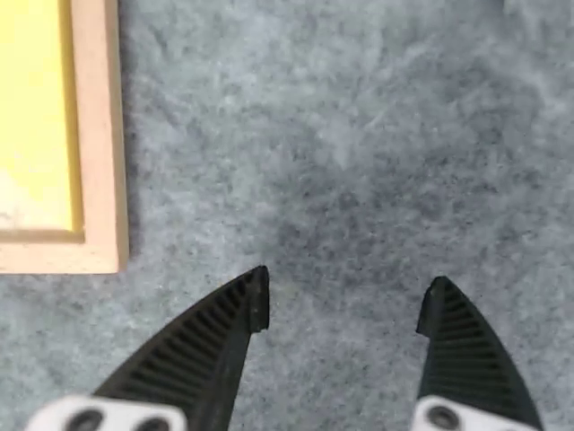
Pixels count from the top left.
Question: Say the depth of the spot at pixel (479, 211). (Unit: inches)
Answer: ~5.4 in.

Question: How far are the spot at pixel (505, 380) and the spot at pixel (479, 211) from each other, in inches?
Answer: ~2.6 in.

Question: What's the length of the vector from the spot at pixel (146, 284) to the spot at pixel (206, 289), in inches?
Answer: ~0.8 in.

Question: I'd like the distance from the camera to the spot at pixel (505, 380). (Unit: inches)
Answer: ~3.3 in.

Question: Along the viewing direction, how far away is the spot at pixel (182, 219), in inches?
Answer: ~5.3 in.

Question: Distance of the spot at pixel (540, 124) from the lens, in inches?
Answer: ~5.2 in.

